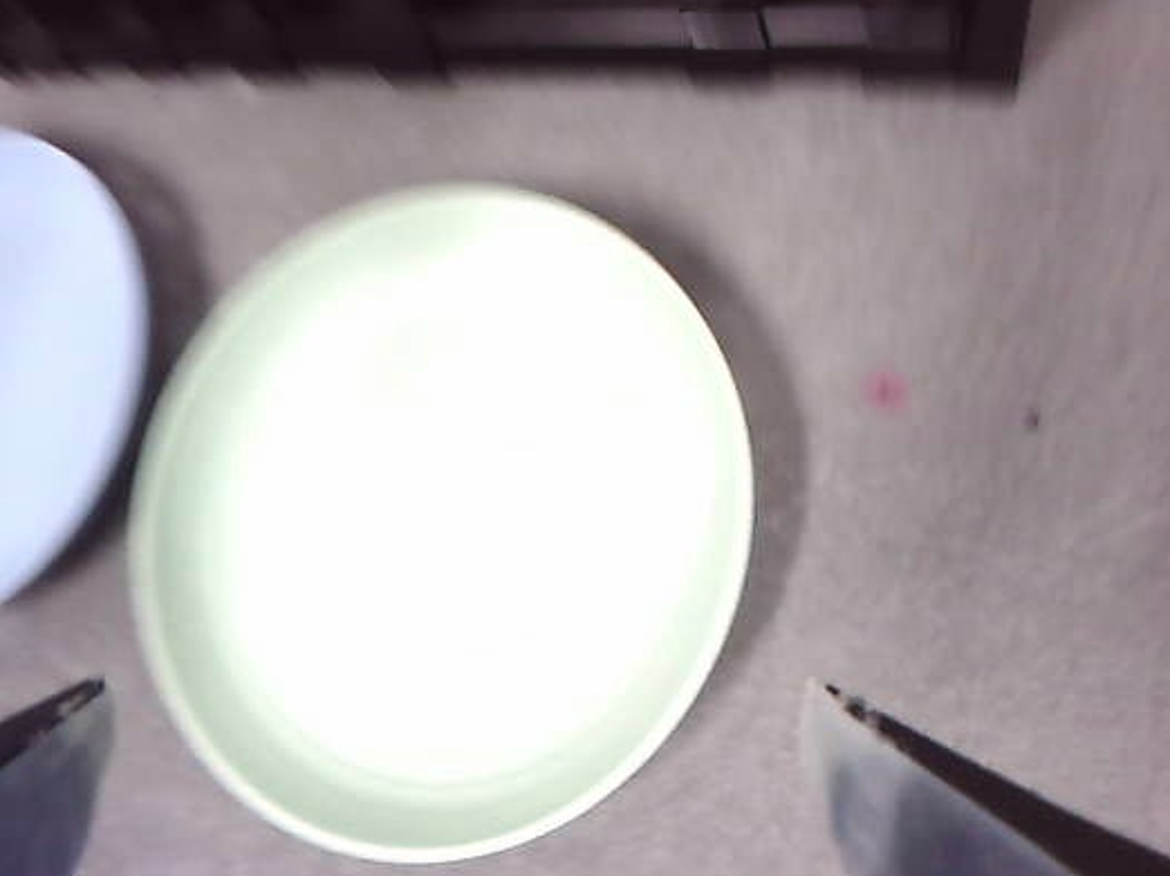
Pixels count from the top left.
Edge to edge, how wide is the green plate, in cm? 20.6
